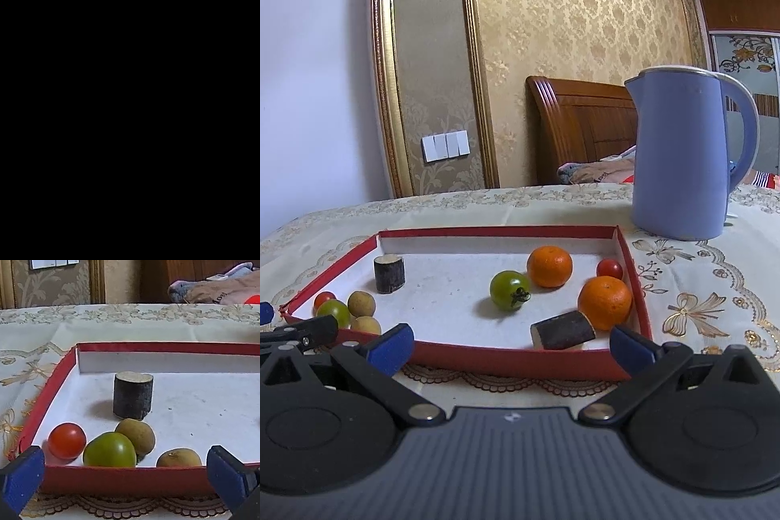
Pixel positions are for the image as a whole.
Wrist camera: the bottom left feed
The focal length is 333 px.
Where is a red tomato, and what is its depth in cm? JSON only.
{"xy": [67, 440], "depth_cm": 22.4}
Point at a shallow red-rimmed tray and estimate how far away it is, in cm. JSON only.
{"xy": [200, 349], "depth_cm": 35.4}
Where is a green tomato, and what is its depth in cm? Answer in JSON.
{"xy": [108, 450], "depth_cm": 20.1}
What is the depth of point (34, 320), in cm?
57.8
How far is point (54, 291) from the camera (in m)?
1.00
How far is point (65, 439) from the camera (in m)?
0.22
